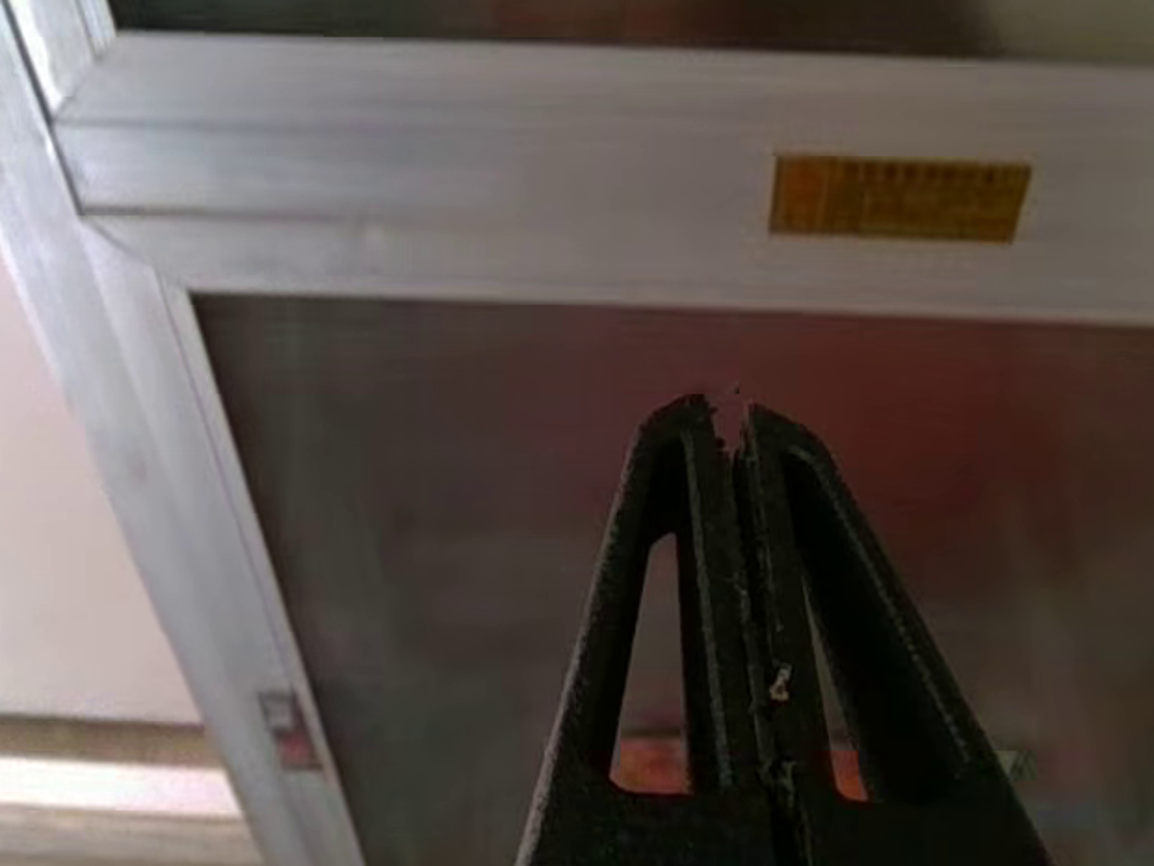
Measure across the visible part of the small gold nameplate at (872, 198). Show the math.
Actual size ≈ 9.3 cm
Endpoints: (772, 195), (1025, 203)
Size in pixels = sqrt((1025 - 772)^2 + (203 - 195)^2) = 253 px
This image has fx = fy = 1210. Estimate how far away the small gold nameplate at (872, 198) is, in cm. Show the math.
Distance = focal length * actual size / size in pixels = 1210 * 9.3 / 253 = 44.5 cm
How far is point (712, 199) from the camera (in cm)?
45.2
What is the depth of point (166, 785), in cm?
116.4
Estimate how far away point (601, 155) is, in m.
0.442
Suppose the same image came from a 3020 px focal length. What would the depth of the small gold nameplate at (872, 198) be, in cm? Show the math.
Distance = focal length * actual size / size in pixels = 3020 * 9.3 / 253 = 111.0 cm
